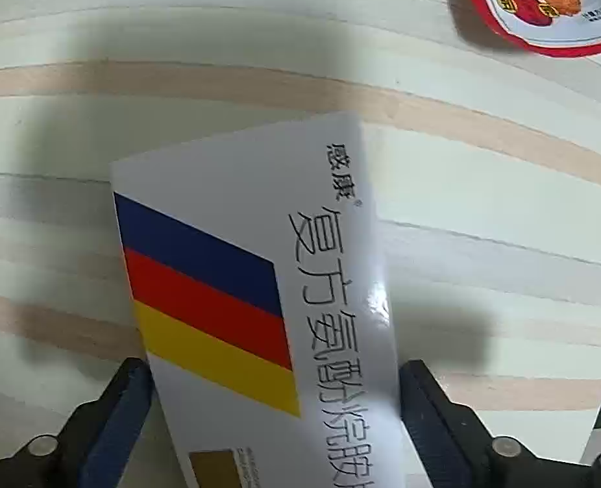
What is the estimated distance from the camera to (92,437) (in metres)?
0.081

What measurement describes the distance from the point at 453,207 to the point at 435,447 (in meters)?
0.090

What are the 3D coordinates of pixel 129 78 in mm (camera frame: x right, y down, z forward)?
(-67, -67, 140)

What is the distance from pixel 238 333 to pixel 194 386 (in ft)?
0.086

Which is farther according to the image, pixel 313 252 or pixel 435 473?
pixel 313 252

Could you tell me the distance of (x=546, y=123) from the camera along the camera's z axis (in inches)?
5.79

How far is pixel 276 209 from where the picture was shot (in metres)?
0.131

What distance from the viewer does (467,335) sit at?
0.152 metres

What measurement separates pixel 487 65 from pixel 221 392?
0.167m

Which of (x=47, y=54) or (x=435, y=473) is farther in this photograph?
(x=47, y=54)

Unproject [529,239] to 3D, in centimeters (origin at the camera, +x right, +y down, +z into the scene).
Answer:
(9.7, -0.3, 15.1)

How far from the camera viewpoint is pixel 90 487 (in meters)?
0.068

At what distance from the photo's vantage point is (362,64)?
0.143 m

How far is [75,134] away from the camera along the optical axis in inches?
5.56

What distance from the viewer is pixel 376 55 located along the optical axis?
14.3cm

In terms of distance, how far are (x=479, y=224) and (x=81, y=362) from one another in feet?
0.578

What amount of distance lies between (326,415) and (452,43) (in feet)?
0.508

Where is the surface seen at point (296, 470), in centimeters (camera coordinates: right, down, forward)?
(0.0, 8.6, 13.6)

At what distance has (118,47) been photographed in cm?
13.8

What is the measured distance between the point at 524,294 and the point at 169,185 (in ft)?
0.484
